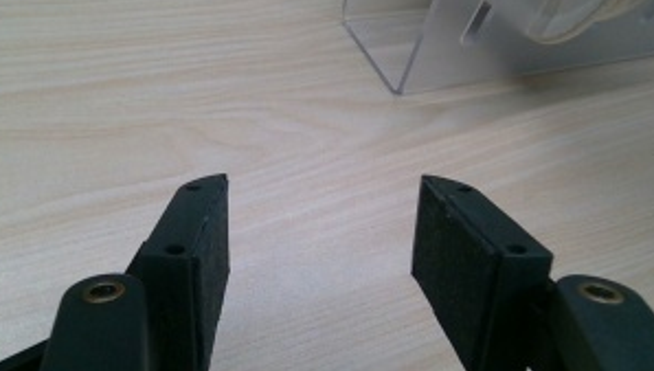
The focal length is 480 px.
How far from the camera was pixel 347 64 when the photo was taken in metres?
0.25

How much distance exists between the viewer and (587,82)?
0.915 ft

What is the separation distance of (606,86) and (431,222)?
0.23 meters

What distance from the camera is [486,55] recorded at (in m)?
0.24

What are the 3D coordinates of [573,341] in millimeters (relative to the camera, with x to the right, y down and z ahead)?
(34, 21, 66)

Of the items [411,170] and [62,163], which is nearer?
[62,163]

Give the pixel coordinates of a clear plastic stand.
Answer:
(420, 42)

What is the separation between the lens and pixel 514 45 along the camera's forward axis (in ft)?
0.79

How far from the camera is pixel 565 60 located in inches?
10.80

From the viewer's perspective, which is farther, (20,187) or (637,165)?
(637,165)

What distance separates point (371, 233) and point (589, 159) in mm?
125

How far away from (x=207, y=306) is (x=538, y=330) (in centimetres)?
5.6

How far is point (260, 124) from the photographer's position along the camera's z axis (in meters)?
0.21

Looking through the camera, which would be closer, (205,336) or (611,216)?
(205,336)

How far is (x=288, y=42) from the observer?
0.811 ft

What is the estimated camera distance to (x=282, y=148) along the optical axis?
20.0 cm

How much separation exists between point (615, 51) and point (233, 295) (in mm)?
262

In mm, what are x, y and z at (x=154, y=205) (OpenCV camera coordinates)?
(-63, 7, 169)
